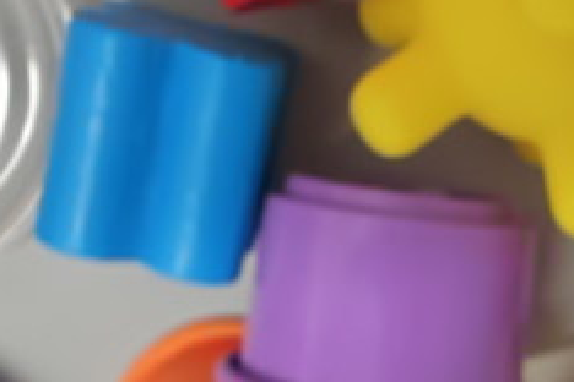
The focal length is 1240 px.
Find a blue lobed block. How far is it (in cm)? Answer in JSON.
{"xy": [170, 104], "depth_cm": 20.8}
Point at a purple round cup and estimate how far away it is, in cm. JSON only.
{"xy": [393, 295], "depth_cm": 19.9}
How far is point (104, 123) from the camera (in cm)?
20.5
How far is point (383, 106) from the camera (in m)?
0.195
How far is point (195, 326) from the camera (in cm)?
24.7
